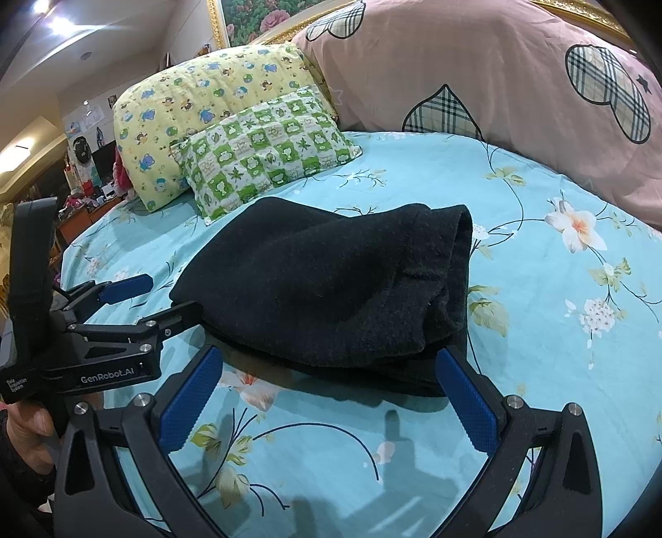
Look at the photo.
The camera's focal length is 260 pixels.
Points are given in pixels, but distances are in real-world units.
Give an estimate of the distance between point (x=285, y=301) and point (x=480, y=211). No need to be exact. 0.28 meters
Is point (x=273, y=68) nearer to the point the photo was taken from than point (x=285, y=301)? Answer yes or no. no
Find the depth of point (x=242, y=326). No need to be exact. 0.17 meters
